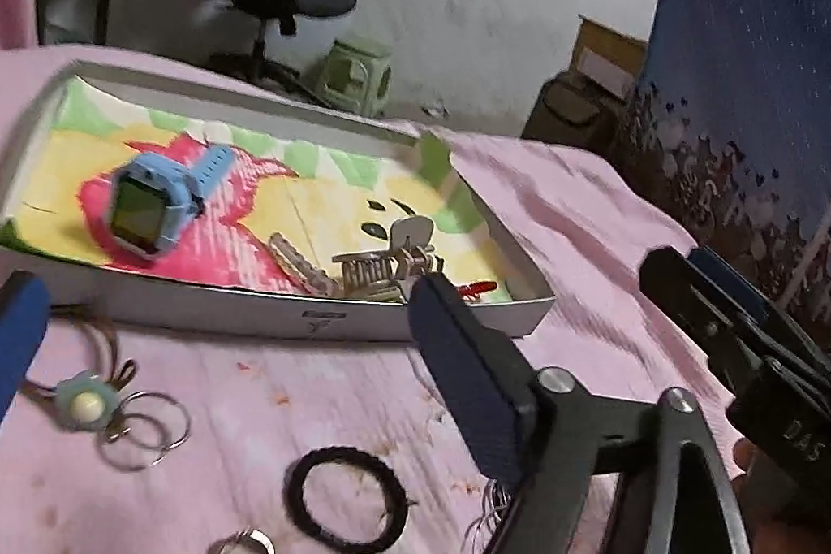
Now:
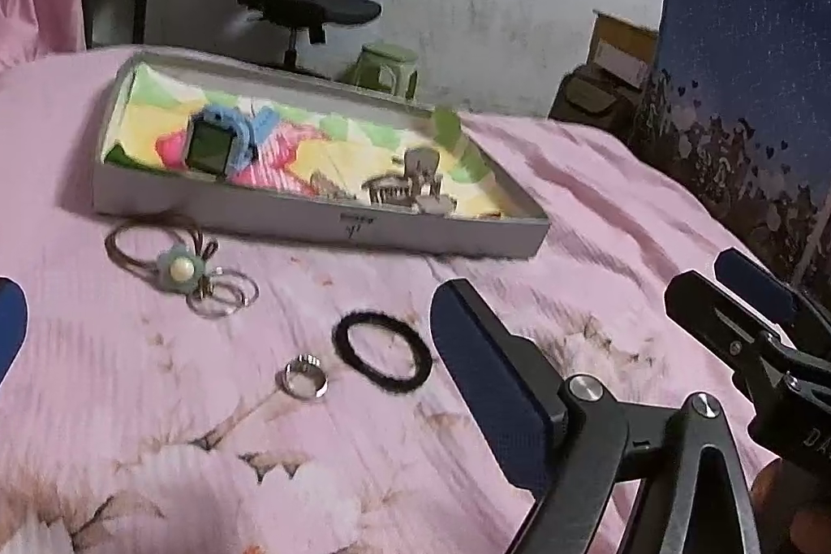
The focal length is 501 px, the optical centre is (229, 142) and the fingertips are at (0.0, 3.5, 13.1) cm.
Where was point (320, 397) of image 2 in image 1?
out of view
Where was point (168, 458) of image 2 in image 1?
out of view
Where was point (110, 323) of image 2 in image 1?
out of view
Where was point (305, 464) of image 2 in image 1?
out of view
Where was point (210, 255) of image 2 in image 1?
[127, 381]
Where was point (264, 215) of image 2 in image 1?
[205, 311]
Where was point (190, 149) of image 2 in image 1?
[115, 211]
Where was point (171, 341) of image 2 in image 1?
[68, 518]
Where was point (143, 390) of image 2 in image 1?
out of view
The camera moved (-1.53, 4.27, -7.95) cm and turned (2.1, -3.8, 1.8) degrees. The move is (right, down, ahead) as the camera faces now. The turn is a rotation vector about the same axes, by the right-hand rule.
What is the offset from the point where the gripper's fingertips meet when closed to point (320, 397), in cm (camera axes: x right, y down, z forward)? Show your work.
In image 1: out of view, so can't triangulate
Depth ≈ 19.2 cm
Right of the camera ≈ 3.9 cm
Down from the camera ≈ 10.9 cm
Offset = (right, down, depth) − fingertips = (3.9, 10.9, 19.2) − (0.0, 3.5, 13.1) = (3.9, 7.4, 6.1) cm
Between the fingers? no
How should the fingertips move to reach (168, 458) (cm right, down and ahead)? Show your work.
In image 1: out of view, so can't triangulate
Depth ≈ 14.2 cm
Right of the camera ≈ -2.0 cm
Down from the camera ≈ 10.5 cm
Offset = (right, down, depth) − fingertips = (-2.0, 10.5, 14.2) − (0.0, 3.5, 13.1) = (-2.0, 7.0, 1.1) cm
Between the fingers? no
